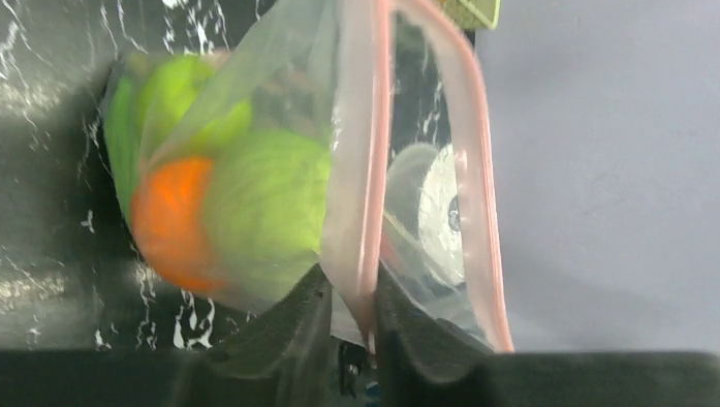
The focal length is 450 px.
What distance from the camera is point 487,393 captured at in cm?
3.2

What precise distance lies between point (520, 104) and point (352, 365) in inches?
20.35

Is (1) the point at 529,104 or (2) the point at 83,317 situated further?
(1) the point at 529,104

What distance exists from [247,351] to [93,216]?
31.9cm

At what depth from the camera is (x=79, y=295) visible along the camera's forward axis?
0.331 metres

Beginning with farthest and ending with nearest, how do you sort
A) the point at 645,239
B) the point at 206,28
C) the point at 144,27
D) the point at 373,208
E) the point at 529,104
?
1. the point at 529,104
2. the point at 645,239
3. the point at 206,28
4. the point at 144,27
5. the point at 373,208

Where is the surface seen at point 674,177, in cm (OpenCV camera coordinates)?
(44.6, -3.7, 63.4)

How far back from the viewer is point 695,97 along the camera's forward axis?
61.6 centimetres

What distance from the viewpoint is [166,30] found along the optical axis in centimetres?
37.4

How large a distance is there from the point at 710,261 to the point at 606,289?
5.48 inches

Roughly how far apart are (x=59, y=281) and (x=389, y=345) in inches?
13.05

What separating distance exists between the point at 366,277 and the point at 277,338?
41 mm

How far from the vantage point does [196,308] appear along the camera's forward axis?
40.5 centimetres

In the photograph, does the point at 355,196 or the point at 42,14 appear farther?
the point at 42,14

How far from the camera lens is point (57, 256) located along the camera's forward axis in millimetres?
320

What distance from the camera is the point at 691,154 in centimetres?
62.0

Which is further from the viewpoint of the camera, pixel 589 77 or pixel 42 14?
pixel 589 77

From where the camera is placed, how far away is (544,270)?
76.0 cm

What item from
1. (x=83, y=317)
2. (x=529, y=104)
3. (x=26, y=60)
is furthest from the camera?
(x=529, y=104)

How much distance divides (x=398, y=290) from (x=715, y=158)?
68.0 centimetres

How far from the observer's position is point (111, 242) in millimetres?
347

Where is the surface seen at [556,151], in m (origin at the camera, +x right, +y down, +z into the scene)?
(0.322, -0.085, 0.738)

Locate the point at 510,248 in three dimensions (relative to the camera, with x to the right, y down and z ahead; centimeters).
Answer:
(27.0, 8.1, 79.7)
